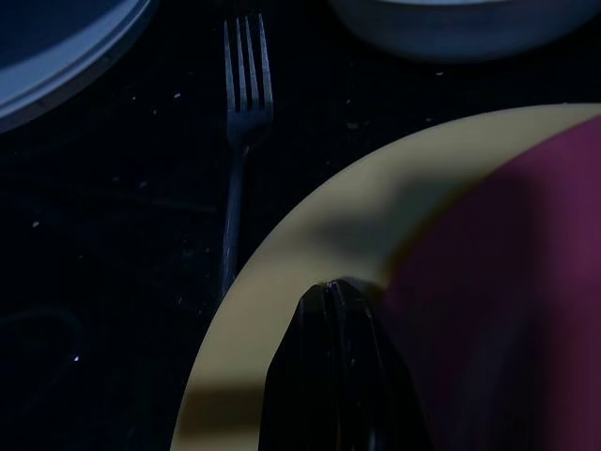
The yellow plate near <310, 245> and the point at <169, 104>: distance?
126 millimetres
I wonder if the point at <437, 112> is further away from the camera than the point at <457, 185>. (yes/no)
yes
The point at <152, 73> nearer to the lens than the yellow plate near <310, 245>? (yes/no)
no
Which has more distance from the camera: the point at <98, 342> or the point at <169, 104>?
the point at <169, 104>
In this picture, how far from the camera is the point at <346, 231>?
119 millimetres
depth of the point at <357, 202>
122 millimetres
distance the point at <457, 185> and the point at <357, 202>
31 millimetres
